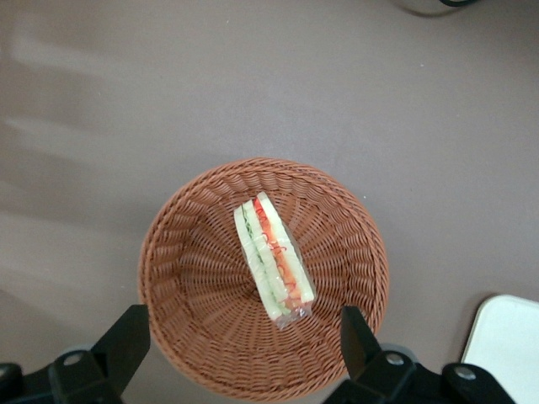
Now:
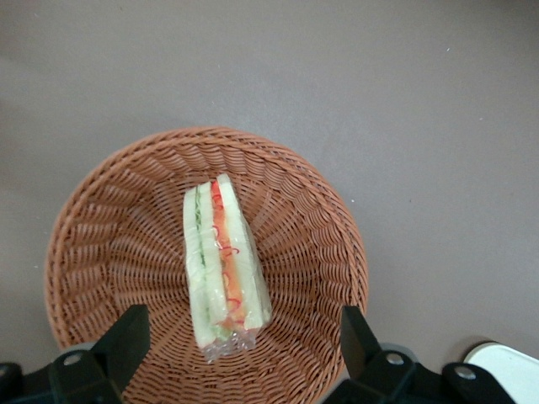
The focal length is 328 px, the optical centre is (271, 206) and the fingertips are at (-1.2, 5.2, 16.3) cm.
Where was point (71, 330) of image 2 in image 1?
[162, 330]
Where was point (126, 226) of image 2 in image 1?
[190, 244]
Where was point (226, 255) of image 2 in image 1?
[277, 253]
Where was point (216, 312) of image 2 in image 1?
[280, 293]
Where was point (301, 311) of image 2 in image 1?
[337, 291]
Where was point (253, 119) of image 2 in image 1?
[275, 145]
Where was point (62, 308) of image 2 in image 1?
[154, 313]
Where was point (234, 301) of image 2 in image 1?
[291, 284]
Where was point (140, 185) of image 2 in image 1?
[197, 211]
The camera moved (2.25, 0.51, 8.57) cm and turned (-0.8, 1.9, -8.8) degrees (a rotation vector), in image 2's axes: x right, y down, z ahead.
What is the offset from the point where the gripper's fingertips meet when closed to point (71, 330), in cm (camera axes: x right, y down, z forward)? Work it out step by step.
Same point in image 1: (162, 330)
Lens distortion: small
Corrected for the turn = (162, 330) rotated by (0.8, -1.9, 8.8) degrees = (133, 307)
Disparity in x = 133 - 71 = 62 px
Pixels from centre = 133 - 271 = -138 px
Depth = (focal length × move right - pixels from centre × move ahead) / disparity = (328 × 2.25 - (-138) × 8.57) / 62 = (738 - (-1182.66)) / 62 = 1920.66 / 62 = 31.0 cm
Right of the camera ≈ -19.2 cm
Down from the camera ≈ 11.8 cm
Offset = (right, down, depth) - fingertips = (-19.2, 11.8, 31.0) - (-1.2, 5.2, 16.3) = (-18.0, 6.6, 14.7) cm
If I closed now, would that point be between the fingertips? no
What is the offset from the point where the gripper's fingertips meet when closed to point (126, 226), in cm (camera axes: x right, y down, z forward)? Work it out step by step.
Same point in image 1: (190, 244)
Lens distortion: small
Corrected for the turn = (190, 244) rotated by (0.8, -1.9, 8.8) degrees = (174, 226)
Disparity in x = 174 - 126 = 48 px
Pixels from centre = 174 - 271 = -97 px
Depth = (focal length × move right - pixels from centre × move ahead) / disparity = (328 × 2.25 - (-97) × 8.57) / 48 = (738 - (-831.29)) / 48 = 1569.29 / 48 = 32.7 cm
Right of the camera = (x - centre x) × depth / focal length = (126 - 271) × 32.7 / 328 = -14.5 cm
Down from the camera = (y - centre y) × depth / focal length = (226 - 206) × 32.7 / 328 = 2.0 cm
Offset = (right, down, depth) - fingertips = (-14.5, 2.0, 32.7) - (-1.2, 5.2, 16.3) = (-13.3, -3.2, 16.4) cm
If I closed now, would that point be between the fingertips? no
